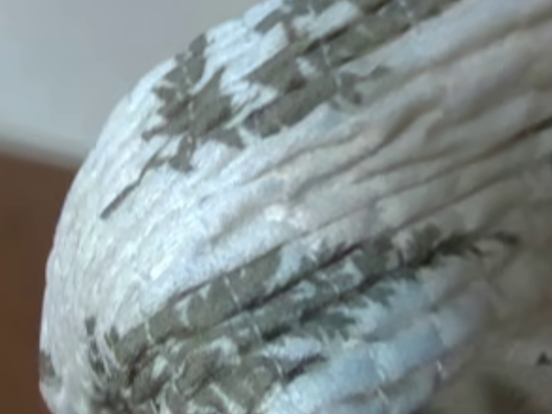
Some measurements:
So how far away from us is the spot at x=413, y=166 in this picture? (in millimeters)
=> 70mm
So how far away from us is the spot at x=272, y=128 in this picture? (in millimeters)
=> 73mm
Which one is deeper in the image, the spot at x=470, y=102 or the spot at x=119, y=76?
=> The spot at x=119, y=76
